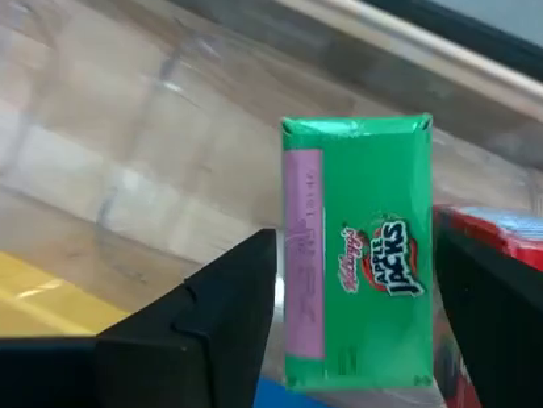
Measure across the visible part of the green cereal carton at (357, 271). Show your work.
True size ≈ 7.0 cm
Edges: (356, 119), (358, 388)
Apparent size = sqrt((358 - 356)^2 + (388 - 119)^2) = 269 px
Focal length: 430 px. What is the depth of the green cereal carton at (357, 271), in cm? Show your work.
Distance = focal length * true size / apparent size = 430 * 7.0 / 269 = 11.2 cm
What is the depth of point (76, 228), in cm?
24.2
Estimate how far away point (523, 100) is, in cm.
22.6
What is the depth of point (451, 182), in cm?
23.9
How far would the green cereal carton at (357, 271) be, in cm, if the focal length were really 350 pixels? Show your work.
Distance = focal length * true size / apparent size = 350 * 7.0 / 269 = 9.1 cm
